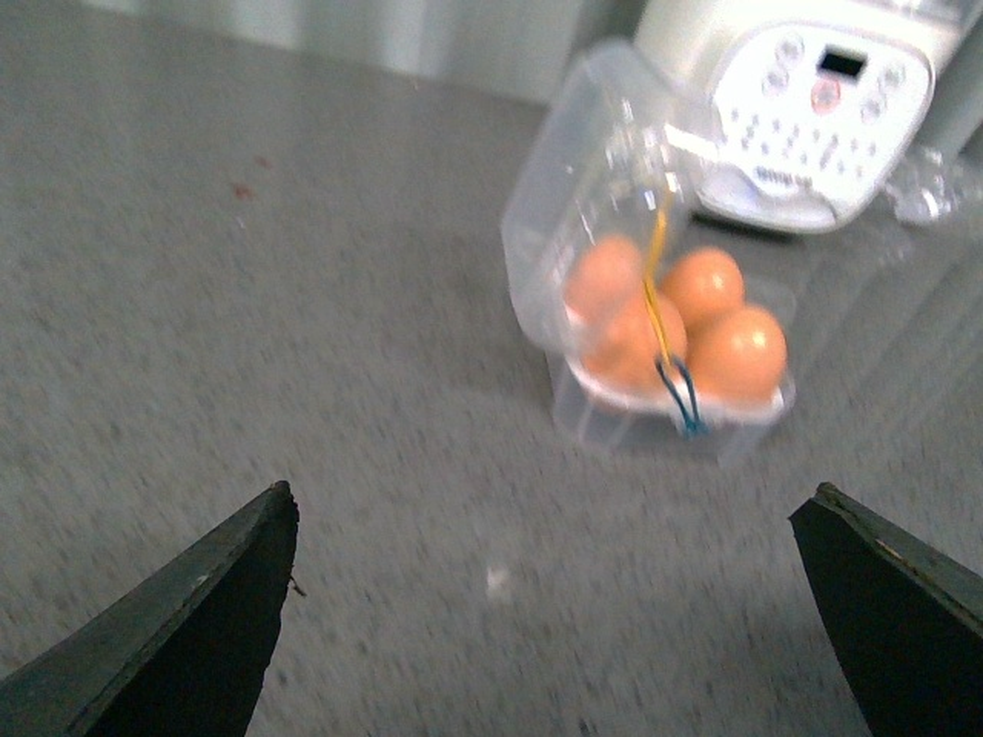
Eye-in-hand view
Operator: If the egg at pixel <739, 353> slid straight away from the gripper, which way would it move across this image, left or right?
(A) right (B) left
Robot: (A) right
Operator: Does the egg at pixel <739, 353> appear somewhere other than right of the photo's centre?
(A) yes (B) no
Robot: (B) no
